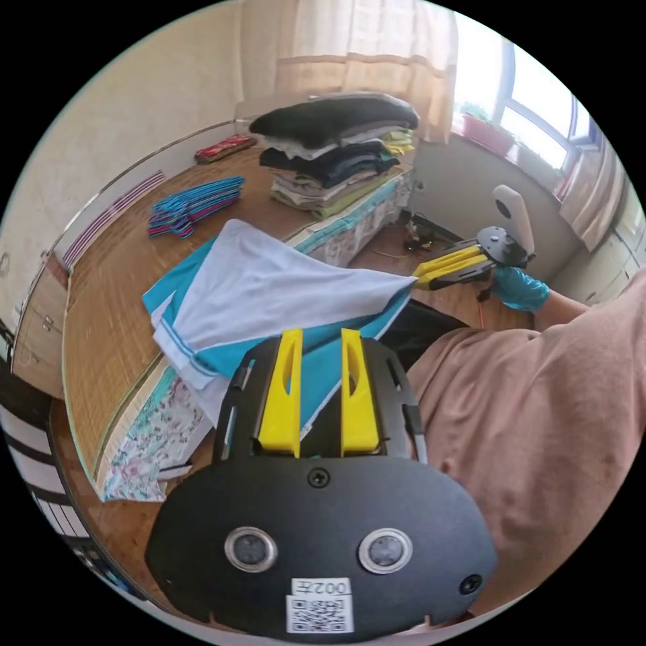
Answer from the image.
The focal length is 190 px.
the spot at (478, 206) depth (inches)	44
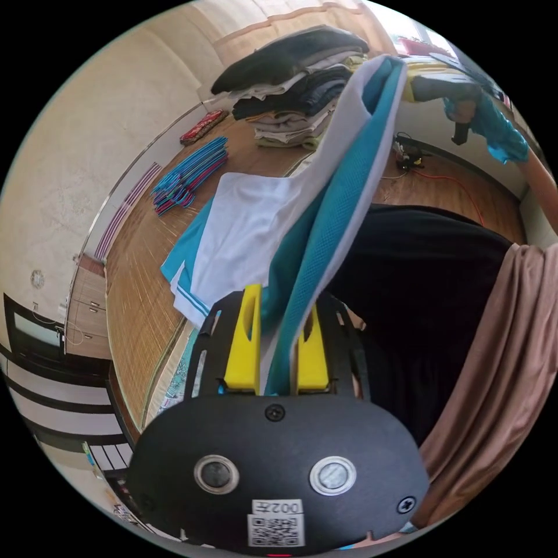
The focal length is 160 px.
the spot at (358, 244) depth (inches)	9
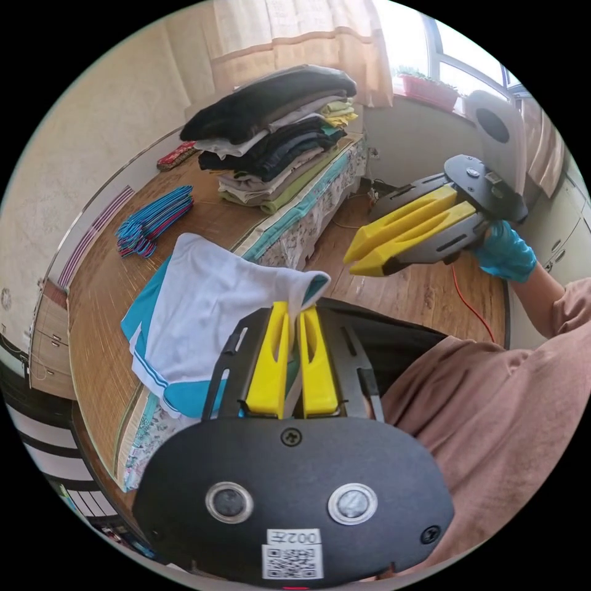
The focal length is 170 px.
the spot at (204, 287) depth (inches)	17
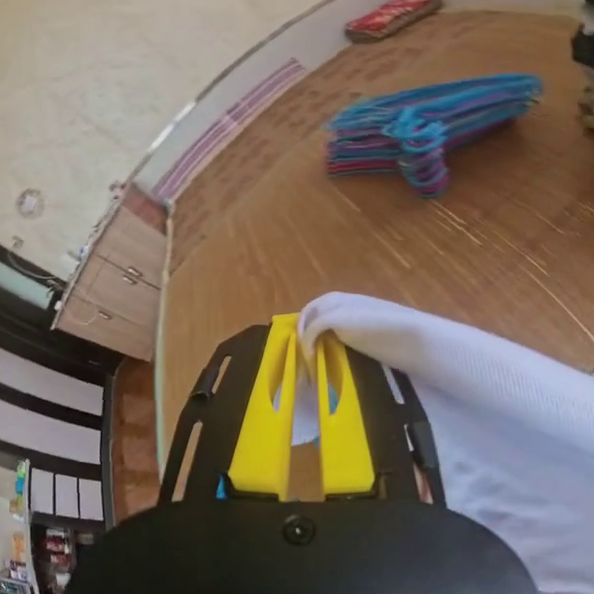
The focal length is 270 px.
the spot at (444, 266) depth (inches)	16
